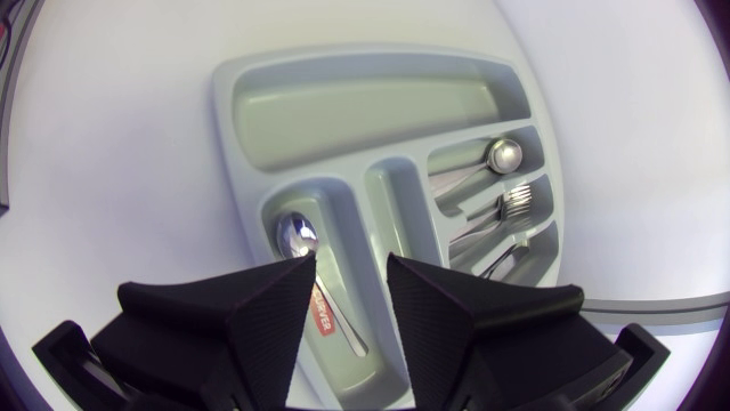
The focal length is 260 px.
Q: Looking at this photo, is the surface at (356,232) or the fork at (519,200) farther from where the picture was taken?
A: the fork at (519,200)
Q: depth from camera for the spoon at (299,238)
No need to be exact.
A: 6 inches
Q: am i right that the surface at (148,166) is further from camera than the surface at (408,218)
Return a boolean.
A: false
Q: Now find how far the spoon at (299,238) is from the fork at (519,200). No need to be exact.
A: 11 inches
